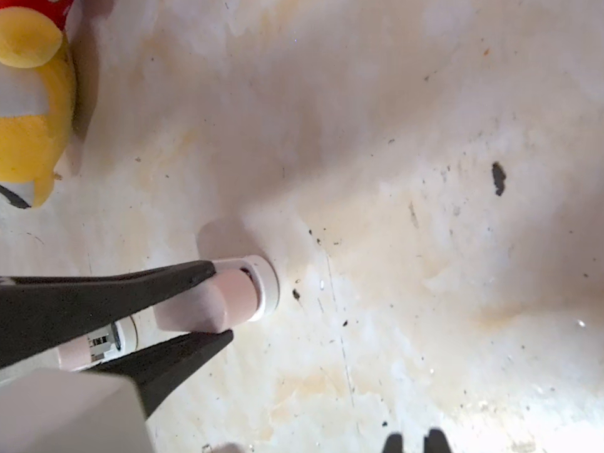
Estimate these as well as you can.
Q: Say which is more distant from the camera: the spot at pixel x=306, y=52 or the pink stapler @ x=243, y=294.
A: The pink stapler @ x=243, y=294
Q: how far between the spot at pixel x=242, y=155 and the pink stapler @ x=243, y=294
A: 2.3 inches
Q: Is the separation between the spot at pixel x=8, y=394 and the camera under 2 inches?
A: No
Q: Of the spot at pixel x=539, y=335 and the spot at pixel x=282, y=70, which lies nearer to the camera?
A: The spot at pixel x=539, y=335
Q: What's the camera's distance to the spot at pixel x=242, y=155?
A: 8.1 inches
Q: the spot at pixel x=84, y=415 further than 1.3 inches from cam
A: Yes
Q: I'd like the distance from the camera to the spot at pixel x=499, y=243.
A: 4.5 inches
